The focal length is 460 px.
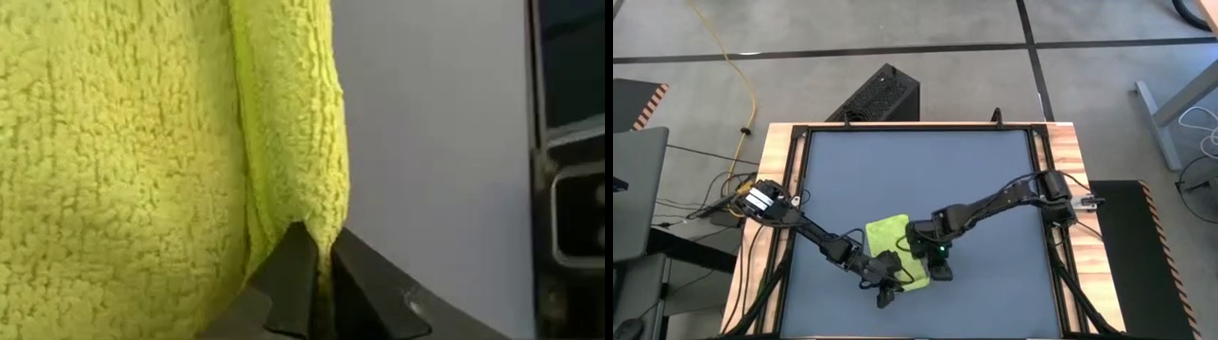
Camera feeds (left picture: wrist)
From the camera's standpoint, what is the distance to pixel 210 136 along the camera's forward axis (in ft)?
0.39

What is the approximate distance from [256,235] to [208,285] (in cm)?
1.7

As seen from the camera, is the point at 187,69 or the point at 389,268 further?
the point at 187,69

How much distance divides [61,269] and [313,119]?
0.209 ft

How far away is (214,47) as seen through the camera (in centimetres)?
12.3

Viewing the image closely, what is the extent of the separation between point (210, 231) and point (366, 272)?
0.160 ft

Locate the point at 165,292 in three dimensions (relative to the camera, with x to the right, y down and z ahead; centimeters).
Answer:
(-3.2, 2.9, 10.7)

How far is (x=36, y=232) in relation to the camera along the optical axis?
0.303ft

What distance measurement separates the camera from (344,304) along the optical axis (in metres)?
0.08

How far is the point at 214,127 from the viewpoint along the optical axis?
4.72 inches

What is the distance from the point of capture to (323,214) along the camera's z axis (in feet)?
0.33

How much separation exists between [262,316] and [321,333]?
0.03m

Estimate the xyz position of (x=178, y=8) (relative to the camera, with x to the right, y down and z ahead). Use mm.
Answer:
(-32, -42, 118)

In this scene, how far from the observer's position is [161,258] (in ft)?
0.35

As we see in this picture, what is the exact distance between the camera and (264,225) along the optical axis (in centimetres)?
11.4

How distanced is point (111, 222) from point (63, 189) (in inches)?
0.48

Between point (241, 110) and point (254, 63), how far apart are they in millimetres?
13

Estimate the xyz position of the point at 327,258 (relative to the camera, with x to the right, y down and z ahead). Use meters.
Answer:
(0.005, 0.018, 0.092)

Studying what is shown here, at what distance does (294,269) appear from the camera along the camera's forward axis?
0.08 m
